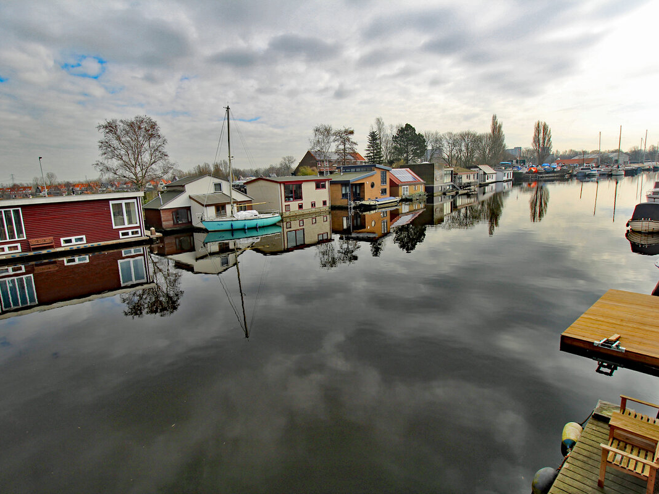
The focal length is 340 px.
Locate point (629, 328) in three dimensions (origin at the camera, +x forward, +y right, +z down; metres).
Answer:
(9.53, 7.94, 2.18)

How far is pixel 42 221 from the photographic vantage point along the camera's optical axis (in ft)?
70.2

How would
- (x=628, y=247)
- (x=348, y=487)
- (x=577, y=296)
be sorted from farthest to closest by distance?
(x=628, y=247), (x=577, y=296), (x=348, y=487)

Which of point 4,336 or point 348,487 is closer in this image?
point 348,487

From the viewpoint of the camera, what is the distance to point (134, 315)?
12109mm

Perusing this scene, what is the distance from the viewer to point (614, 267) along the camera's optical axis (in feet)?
54.8

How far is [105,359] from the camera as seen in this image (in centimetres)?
910

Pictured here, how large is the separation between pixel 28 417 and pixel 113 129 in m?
43.0

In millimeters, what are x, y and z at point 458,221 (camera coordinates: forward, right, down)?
(32839, 12011, -2336)

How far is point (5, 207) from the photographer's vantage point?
1999cm

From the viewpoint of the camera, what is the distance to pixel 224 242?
85.1 ft

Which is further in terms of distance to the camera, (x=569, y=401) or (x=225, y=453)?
(x=569, y=401)

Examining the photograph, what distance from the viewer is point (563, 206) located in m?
40.1

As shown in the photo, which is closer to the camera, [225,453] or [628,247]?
[225,453]

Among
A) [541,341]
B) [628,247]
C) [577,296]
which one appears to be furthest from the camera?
[628,247]

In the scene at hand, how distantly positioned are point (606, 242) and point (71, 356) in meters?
27.3

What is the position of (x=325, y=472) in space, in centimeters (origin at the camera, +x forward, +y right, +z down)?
(553, -7, 361)

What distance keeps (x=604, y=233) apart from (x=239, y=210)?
30.2 meters

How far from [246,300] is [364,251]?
10239 millimetres

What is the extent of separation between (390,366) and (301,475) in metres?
3.66

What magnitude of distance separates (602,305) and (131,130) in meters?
47.9

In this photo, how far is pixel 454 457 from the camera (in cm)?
580

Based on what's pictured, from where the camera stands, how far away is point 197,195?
32386 mm
